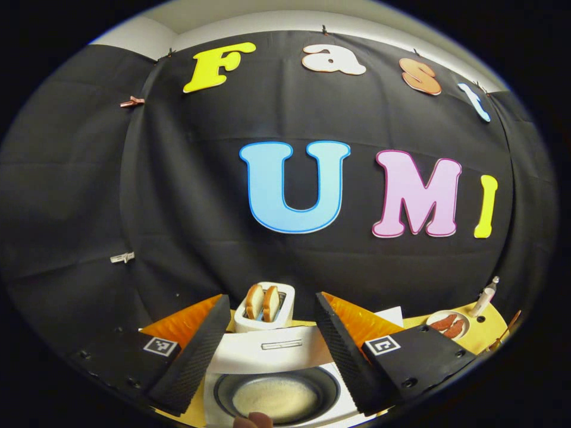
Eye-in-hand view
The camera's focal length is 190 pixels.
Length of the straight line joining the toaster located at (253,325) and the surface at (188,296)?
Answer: 47.0 centimeters
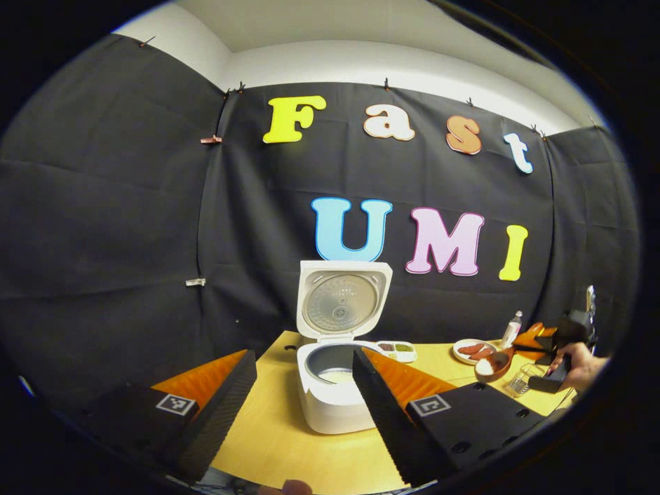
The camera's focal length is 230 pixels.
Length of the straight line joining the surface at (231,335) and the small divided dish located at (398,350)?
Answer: 76.3 centimeters
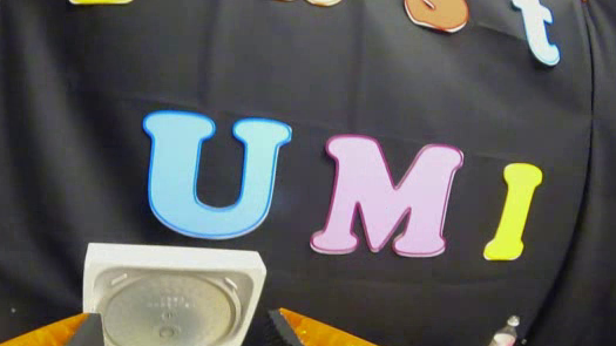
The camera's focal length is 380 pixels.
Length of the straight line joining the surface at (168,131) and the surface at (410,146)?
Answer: 55.7 centimeters
